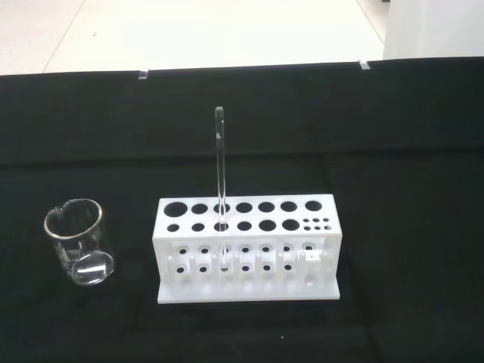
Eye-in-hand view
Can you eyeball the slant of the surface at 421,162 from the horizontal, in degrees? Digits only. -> 0
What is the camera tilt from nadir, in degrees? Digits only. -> 49
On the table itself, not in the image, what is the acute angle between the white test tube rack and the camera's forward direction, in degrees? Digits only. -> 90
